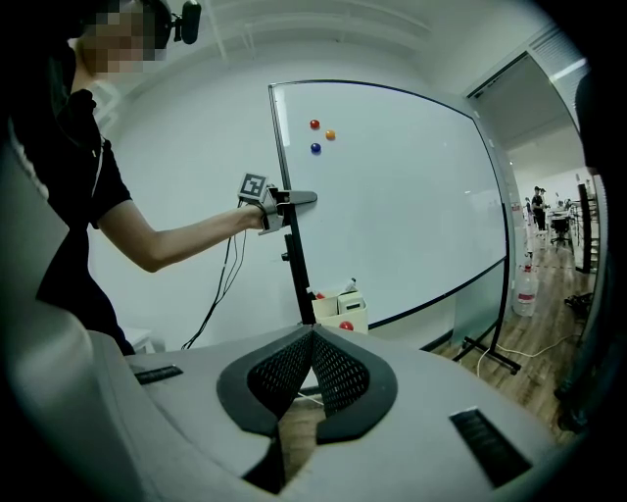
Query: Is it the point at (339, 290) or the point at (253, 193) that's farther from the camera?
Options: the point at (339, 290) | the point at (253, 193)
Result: the point at (339, 290)
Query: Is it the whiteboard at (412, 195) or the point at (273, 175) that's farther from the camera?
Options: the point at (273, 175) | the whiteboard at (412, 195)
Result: the point at (273, 175)
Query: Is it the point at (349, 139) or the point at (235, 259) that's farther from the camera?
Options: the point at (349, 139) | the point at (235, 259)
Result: the point at (235, 259)
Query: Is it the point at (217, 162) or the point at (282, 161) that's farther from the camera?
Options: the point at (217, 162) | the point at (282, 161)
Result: the point at (217, 162)
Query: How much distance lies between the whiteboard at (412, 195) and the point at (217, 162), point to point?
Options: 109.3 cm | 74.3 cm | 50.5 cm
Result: 109.3 cm
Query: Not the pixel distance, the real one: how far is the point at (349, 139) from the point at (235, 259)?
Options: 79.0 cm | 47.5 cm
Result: 79.0 cm
